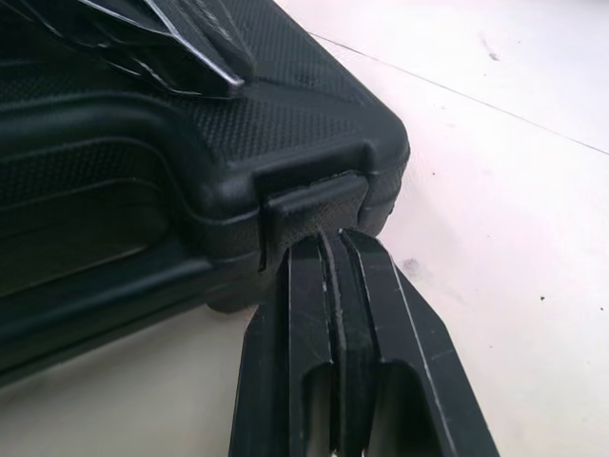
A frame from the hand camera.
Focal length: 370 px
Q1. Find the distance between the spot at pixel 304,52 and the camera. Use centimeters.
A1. 11 cm

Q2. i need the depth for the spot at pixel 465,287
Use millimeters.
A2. 126 mm

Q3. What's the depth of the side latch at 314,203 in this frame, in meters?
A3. 0.09 m

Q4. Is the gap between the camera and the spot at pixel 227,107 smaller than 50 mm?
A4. No

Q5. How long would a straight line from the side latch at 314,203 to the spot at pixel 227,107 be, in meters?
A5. 0.03 m

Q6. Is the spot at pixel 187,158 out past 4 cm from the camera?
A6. Yes

